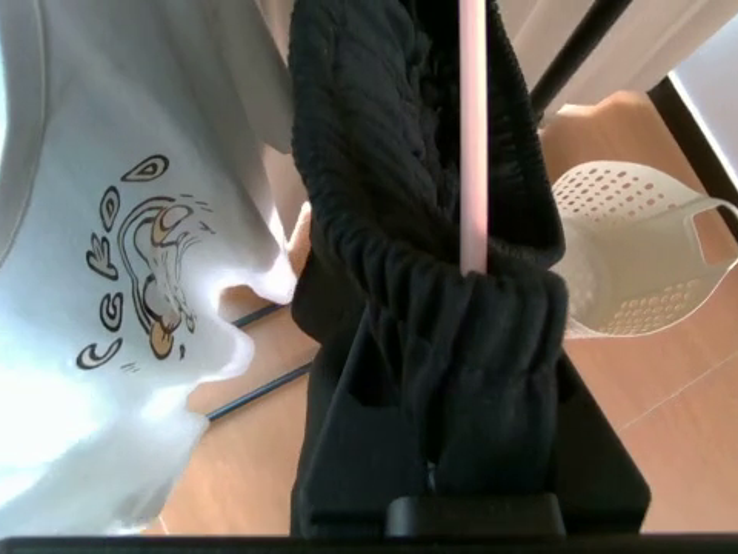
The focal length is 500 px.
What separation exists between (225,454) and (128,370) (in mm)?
842

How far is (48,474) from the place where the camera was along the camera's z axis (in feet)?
1.247

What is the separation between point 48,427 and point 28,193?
0.601 ft

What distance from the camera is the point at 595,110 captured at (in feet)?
5.060

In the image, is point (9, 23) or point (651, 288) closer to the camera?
point (9, 23)

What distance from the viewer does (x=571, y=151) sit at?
1499mm

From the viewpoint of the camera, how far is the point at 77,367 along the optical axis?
344 millimetres

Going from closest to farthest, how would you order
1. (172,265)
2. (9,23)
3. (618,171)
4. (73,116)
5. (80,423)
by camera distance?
(9,23)
(73,116)
(80,423)
(172,265)
(618,171)

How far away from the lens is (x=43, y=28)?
0.234 meters

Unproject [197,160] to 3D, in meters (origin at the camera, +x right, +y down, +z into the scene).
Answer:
(-0.138, -0.094, 0.409)

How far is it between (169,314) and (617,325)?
1.169 m

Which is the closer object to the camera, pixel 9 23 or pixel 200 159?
pixel 9 23

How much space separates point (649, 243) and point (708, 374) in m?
0.450

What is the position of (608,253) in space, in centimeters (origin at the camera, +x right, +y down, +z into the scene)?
(65.5, -6.6, 131.2)

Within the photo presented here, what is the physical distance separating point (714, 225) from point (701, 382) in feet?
1.569

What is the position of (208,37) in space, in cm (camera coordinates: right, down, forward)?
(-11.3, -17.0, 35.8)

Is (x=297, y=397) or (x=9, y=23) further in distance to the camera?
(x=297, y=397)

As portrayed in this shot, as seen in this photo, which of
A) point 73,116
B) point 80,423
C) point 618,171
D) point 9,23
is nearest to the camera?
point 9,23

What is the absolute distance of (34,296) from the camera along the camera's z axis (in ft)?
0.927

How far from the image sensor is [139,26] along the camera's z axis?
29.4cm

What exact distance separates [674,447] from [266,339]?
1.118 m

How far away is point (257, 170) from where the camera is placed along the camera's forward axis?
54.6 centimetres

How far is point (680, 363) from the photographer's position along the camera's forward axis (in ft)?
4.387
